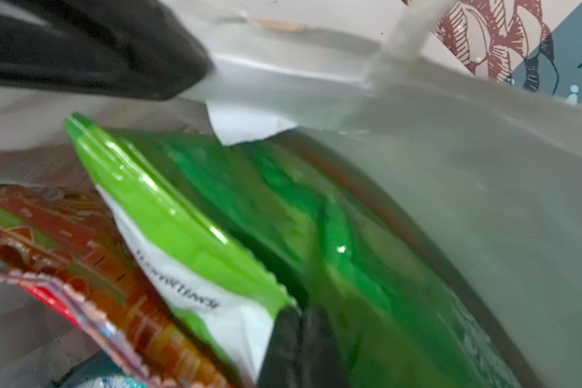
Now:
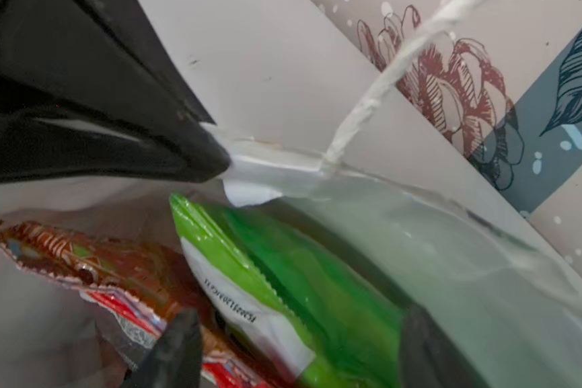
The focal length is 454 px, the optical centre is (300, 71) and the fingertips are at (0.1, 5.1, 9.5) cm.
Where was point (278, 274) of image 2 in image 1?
[272, 247]
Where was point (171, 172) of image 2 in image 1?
[103, 81]
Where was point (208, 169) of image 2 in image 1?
[170, 77]
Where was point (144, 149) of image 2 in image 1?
[54, 38]
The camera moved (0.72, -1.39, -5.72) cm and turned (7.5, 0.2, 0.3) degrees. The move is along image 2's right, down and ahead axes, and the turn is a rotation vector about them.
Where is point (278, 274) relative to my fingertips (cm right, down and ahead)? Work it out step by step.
In image 1: (272, 247)
Lens distortion: small, but non-square pixels can throw off triangulation
Estimated depth ≈ 17.1 cm
Right of the camera ≈ -0.8 cm
Down from the camera ≈ 7.2 cm
From the fingertips = (right, down, depth) - fingertips = (-0.8, 7.2, 17.1) - (0.1, 5.1, 9.5) = (-0.9, 2.1, 7.6) cm
Between the fingers? no
